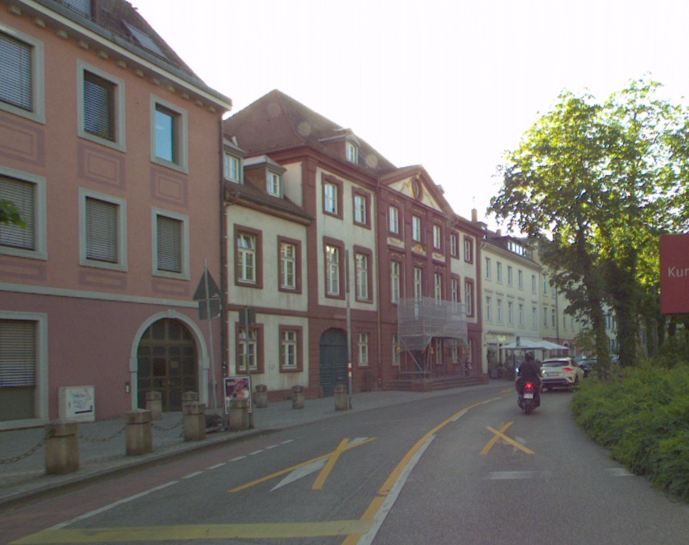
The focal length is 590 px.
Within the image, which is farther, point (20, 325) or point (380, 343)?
point (380, 343)

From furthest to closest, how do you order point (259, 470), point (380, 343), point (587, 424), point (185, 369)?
point (380, 343)
point (185, 369)
point (587, 424)
point (259, 470)

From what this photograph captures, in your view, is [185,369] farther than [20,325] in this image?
Yes

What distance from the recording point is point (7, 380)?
1701 centimetres

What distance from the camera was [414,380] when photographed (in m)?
33.2

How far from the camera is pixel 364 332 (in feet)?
100

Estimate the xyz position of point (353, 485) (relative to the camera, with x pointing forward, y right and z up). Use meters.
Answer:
(7.12, 0.13, -2.56)

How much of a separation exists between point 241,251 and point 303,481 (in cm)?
1754

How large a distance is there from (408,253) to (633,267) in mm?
13915

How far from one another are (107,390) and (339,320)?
1192 centimetres

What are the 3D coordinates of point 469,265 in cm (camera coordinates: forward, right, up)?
(4211, 912, 56)

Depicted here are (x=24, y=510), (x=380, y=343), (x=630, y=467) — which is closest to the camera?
(x=630, y=467)

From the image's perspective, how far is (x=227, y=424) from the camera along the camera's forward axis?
48.0ft

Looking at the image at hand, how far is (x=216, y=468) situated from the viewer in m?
9.29

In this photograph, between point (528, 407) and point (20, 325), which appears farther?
point (20, 325)

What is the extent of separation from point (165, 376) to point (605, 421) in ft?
51.4

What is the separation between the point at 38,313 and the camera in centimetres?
1770

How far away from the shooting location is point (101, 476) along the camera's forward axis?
8858 mm

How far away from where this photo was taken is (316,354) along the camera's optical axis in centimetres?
2717

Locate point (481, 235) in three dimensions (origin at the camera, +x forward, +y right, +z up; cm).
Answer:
(4367, 1037, 277)

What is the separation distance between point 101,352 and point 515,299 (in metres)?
37.7

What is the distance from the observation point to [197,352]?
21848 millimetres

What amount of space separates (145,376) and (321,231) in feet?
36.0
